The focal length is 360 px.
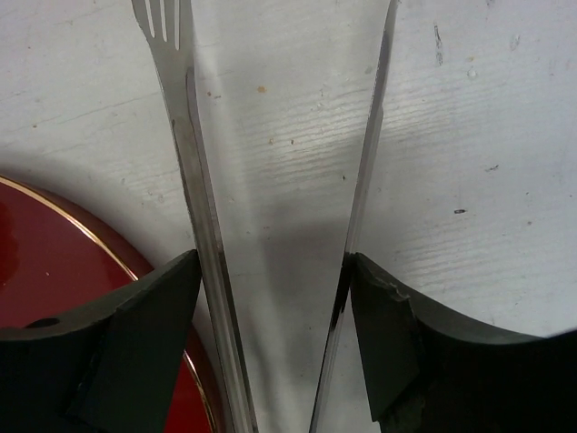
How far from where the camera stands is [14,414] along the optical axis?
0.177 ft

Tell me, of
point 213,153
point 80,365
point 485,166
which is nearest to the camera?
point 80,365

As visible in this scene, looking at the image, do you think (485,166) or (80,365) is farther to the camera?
(485,166)

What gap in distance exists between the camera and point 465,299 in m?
0.16

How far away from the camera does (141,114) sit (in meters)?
0.17

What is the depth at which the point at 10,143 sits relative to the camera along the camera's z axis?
191 millimetres

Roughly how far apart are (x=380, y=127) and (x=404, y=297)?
0.08m

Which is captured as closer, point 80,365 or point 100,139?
point 80,365

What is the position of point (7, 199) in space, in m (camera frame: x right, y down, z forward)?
(-0.154, -0.009, 0.193)

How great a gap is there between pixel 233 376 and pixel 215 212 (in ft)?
0.27

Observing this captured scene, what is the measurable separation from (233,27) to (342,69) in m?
0.05

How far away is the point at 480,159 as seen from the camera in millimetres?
147

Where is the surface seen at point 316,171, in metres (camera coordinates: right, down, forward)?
(0.013, -0.020, 0.161)

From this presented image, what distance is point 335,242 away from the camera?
164mm

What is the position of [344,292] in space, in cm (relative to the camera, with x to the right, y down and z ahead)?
(2.7, 3.6, 16.8)

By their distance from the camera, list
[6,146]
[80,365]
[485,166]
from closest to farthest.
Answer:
1. [80,365]
2. [485,166]
3. [6,146]

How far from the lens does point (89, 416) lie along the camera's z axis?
0.233 feet

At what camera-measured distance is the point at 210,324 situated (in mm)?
183

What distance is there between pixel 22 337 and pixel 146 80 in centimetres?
14.1

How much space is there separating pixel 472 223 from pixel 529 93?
5.5 centimetres

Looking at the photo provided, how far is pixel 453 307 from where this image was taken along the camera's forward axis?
0.16 m

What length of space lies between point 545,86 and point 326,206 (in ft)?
0.32

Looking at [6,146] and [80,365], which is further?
[6,146]
